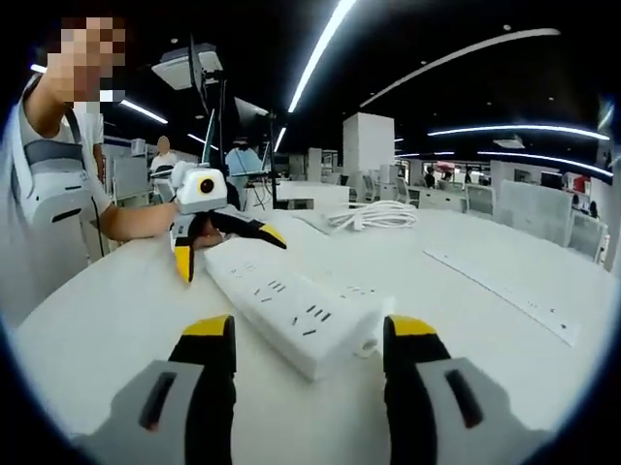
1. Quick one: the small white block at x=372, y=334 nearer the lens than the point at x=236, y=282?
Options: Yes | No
Yes
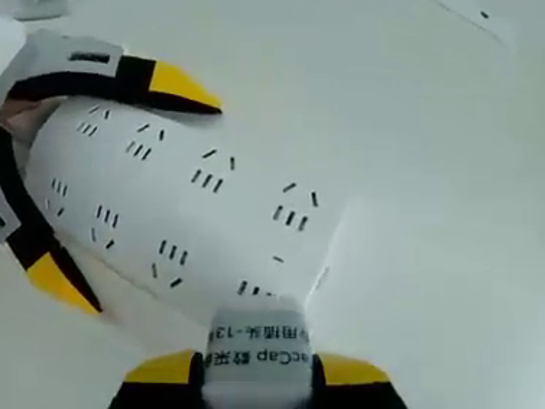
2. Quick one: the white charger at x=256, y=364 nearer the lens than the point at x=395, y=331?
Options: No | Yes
Yes
